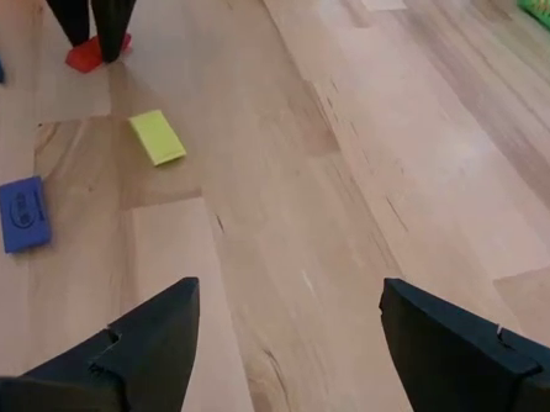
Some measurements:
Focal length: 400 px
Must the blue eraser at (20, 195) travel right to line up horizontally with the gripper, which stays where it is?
yes
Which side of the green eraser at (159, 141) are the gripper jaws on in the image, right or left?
right
